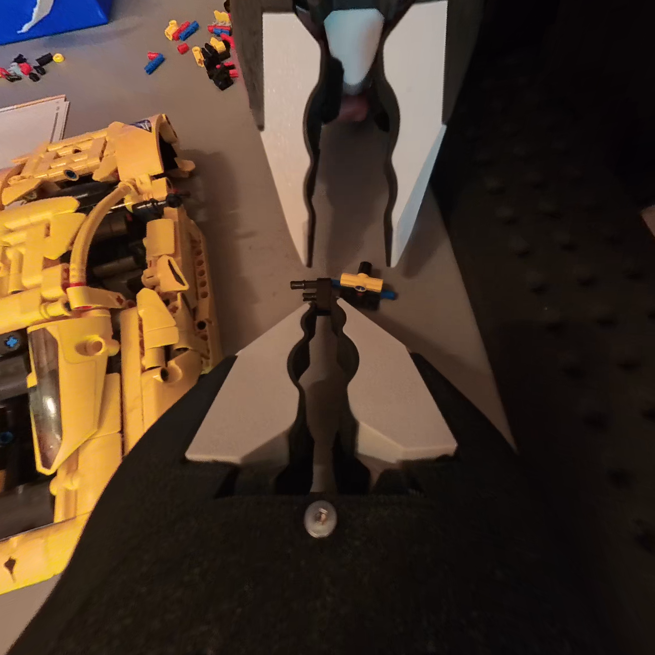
how much farther the spot at (x=355, y=97) is than the spot at (x=603, y=617):
6.1 cm
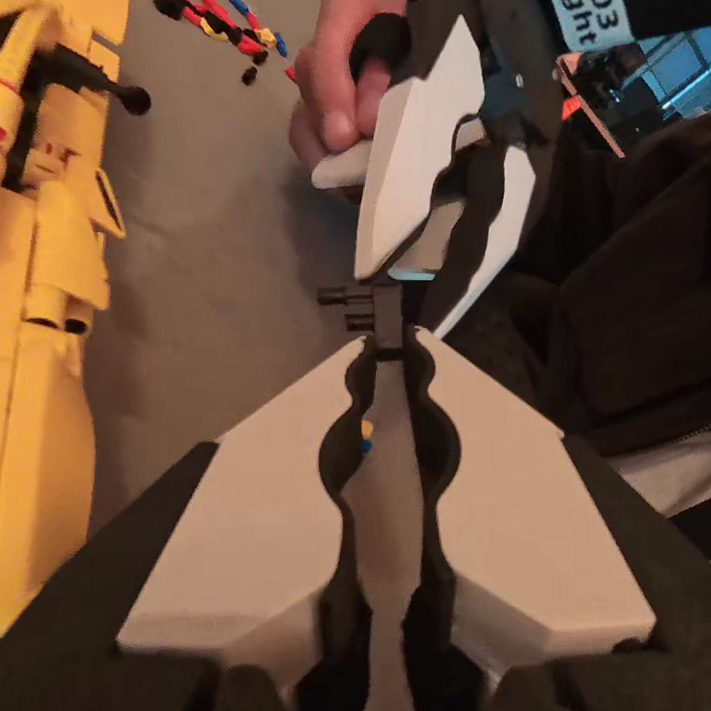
how much farther the spot at (x=699, y=129) is than the spot at (x=183, y=659):
29.0 cm
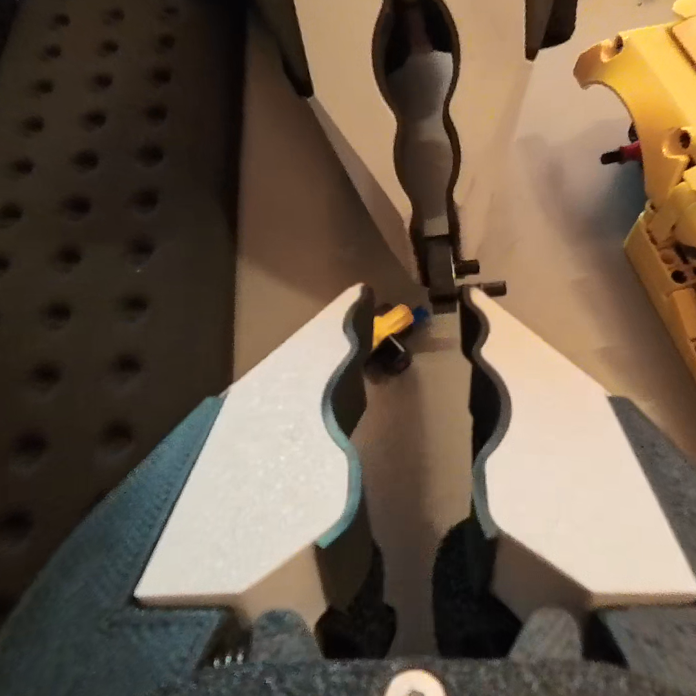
how much farther the spot at (x=226, y=28) is than the spot at (x=497, y=319):
13.6 cm
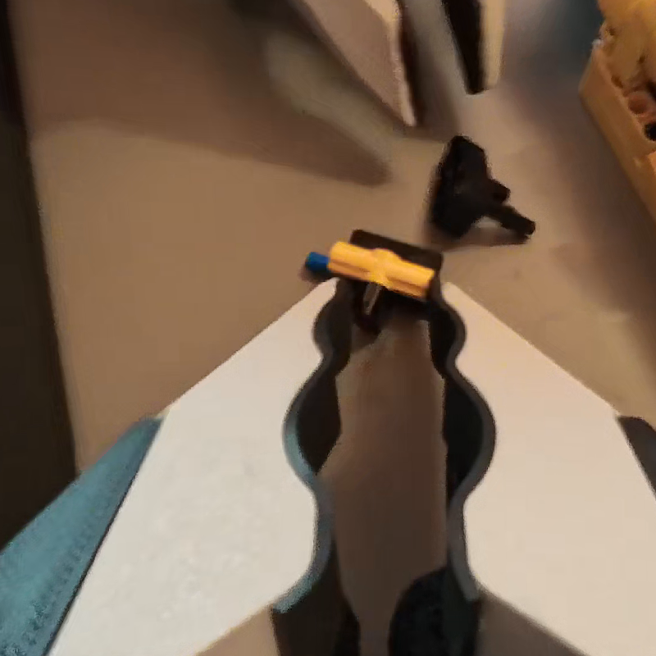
how much farther the spot at (x=389, y=617) is than the spot at (x=560, y=439):
5.6 cm
